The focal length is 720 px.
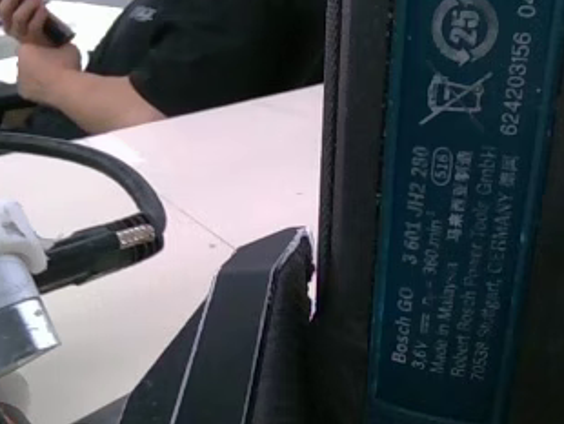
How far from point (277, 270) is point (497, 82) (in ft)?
0.11

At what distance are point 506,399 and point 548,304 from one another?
11 mm

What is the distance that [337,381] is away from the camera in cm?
7.7

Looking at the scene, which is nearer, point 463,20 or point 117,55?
point 463,20

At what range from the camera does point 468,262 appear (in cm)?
6.5

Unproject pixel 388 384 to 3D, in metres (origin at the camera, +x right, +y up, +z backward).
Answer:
(0.011, -0.018, -0.072)

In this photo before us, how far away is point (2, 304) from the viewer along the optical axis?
113mm

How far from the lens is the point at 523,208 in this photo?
0.204 ft

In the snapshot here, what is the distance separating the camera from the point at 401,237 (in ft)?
0.22

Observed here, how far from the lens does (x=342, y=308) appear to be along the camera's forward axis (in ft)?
0.24

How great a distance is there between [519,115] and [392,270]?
19 millimetres

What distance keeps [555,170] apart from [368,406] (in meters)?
0.03

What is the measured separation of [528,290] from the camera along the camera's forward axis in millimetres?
65

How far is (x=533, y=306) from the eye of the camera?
65 mm

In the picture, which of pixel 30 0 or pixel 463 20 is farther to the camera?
pixel 30 0

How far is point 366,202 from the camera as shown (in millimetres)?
68

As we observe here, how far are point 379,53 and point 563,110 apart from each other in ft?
0.06

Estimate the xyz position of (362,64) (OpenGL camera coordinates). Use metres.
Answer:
(0.008, 0.013, -0.065)

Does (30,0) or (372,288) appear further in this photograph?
(30,0)

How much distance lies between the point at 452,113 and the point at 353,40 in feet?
0.04

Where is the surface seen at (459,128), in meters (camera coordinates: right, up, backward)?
(0.016, 0.007, -0.062)
